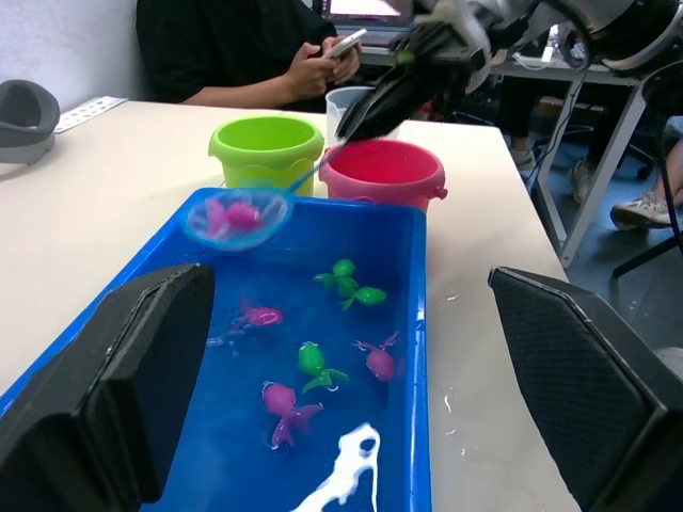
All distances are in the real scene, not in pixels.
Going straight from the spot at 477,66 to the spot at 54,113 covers 23.7 inches.
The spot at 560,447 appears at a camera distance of 2.9 inches.
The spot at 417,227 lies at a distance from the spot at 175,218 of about 7.6 inches.
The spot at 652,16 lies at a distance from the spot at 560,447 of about 14.9 inches.
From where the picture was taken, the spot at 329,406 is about 10.0 inches away.
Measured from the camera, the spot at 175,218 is 13.2 inches away.
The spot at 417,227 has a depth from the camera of 12.4 inches.
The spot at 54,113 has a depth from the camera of 23.9 inches.
